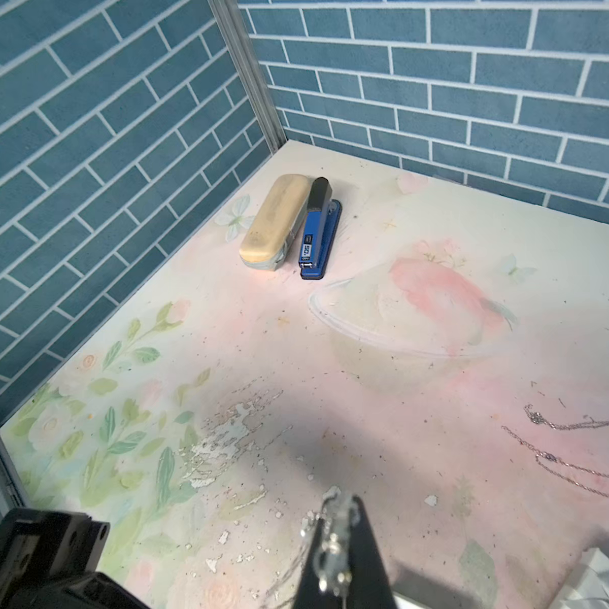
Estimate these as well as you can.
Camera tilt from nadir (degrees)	39
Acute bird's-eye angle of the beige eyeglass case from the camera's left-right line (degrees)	63
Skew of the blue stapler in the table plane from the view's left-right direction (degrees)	74
